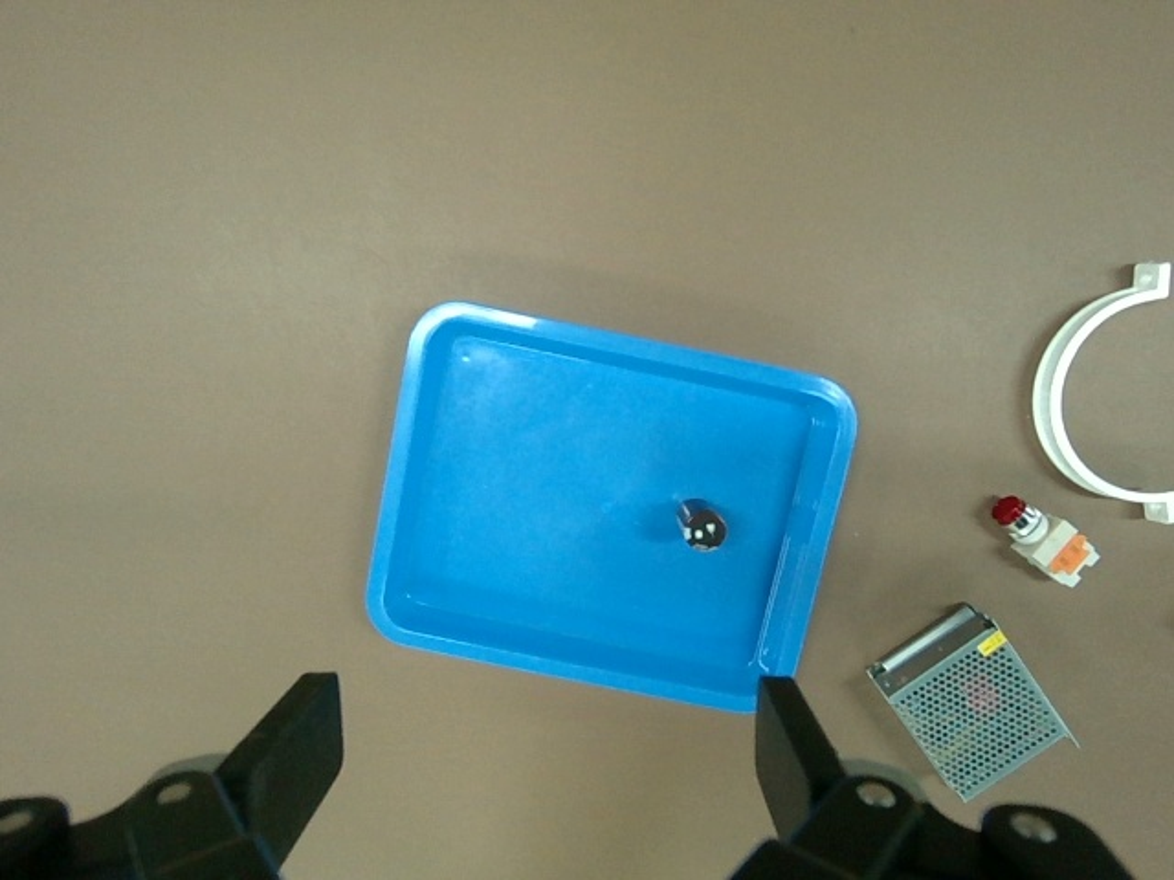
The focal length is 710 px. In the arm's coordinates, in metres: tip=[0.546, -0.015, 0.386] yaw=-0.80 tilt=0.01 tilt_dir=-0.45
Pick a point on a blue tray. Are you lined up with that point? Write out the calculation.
Blue tray: pixel (553, 440)
Spot straight below the gripper: (578, 484)
Offset right in the image ≈ -0.018 m
Offset up in the image ≈ 0.034 m
Image right, in the arm's axes = (cos(yaw), sin(yaw)) = (cos(-0.80), sin(-0.80)) = (0.697, -0.717)
Image up, in the arm's axes = (-sin(yaw), cos(yaw)) = (0.717, 0.697)
Move = offset right · image right + offset up · image up = -0.018 · (0.697, -0.717) + 0.034 · (0.717, 0.697) = (0.012, 0.037) m
Target = tip + move = (0.546, -0.015) + (0.012, 0.037) = (0.558, 0.022) m
Distance to move = √(0.012² + 0.037²) = 0.039 m
Lined up (within 0.02 m)? 0.039 ≥ 0.02, so no
